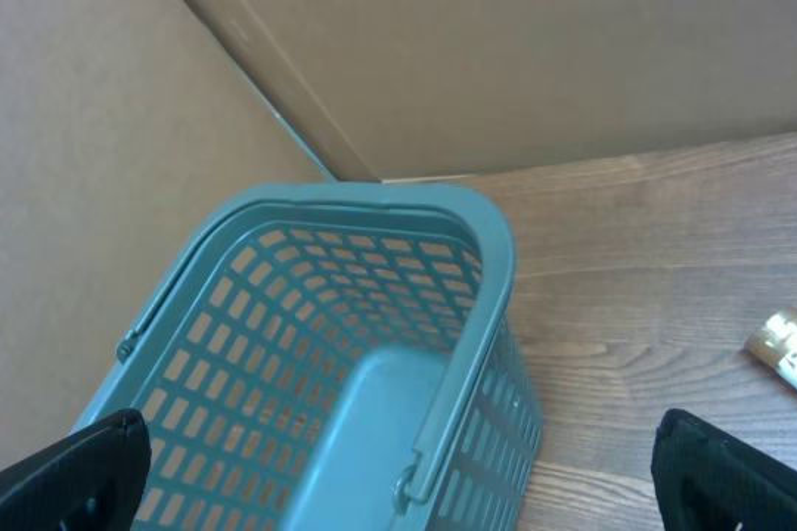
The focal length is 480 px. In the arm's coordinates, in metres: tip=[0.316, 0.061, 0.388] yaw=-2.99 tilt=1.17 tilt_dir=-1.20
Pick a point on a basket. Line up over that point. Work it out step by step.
Basket: pixel (319, 370)
Where the gripper would land: below the image
Error right in the image ≈ -0.244 m
Error up in the image ≈ 0.200 m
Image right, in the arm's axes = (cos(yaw), sin(yaw)) = (cos(-2.99), sin(-2.99)) = (-0.989, -0.151)
Image up, in the arm's axes = (-sin(yaw), cos(yaw)) = (0.151, -0.989)
Move = error right × image right + error up × image up = -0.244 × (-0.989, -0.151) + 0.200 × (0.151, -0.989) = (0.272, -0.161) m
New position = tip + move = (0.316, 0.061) + (0.272, -0.161) = (0.588, -0.100) m
Length of the move = √(0.272² + (-0.161)²) = 0.316 m
Lined up to begin with (within 0.02 m)? 0.316 ≥ 0.02, so no
